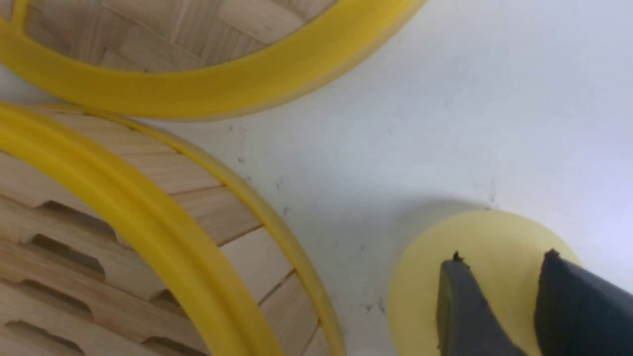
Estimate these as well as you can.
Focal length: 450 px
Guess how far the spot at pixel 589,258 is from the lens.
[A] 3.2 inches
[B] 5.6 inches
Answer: B
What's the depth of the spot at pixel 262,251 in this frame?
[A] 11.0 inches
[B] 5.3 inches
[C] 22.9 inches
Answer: B
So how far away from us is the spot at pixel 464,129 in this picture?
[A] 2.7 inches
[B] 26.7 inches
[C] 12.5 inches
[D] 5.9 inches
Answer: D
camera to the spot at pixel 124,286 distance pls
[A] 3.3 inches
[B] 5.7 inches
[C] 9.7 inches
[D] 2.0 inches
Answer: B
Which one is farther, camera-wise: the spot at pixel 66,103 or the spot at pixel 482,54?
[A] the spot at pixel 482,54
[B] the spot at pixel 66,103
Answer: B
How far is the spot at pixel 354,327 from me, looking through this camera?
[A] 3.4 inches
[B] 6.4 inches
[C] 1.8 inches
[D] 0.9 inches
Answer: B
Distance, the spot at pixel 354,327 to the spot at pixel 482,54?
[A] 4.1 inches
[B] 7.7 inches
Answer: A
